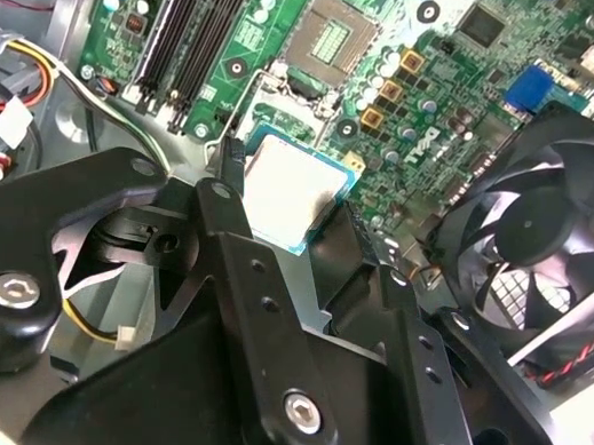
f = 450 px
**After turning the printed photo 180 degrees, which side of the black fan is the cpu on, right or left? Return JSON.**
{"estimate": "right"}

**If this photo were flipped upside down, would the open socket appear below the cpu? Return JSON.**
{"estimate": "yes"}

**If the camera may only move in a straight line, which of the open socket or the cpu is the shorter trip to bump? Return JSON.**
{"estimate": "the cpu"}

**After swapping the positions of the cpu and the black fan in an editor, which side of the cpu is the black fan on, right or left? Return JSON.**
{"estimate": "left"}

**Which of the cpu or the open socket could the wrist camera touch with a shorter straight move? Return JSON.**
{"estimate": "the cpu"}

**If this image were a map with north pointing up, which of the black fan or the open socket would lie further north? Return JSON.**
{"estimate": "the open socket"}

